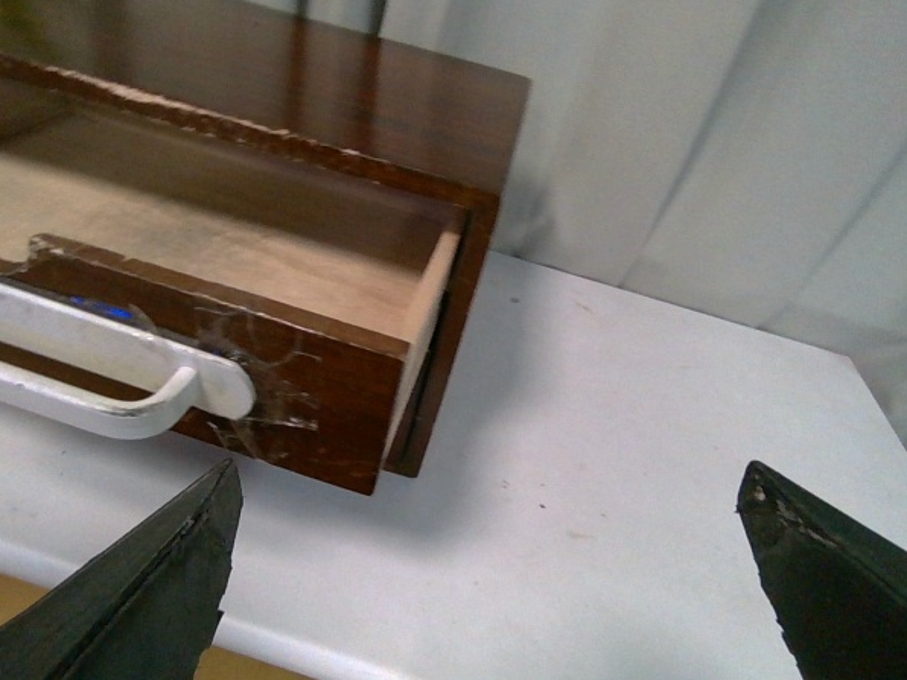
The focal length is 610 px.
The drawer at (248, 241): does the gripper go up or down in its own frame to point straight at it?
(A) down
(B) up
A
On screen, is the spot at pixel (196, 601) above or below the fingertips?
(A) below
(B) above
A
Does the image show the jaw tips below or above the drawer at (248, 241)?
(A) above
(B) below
B
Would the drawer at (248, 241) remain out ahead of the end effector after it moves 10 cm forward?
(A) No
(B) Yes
B
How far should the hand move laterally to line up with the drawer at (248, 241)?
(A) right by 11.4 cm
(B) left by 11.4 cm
B
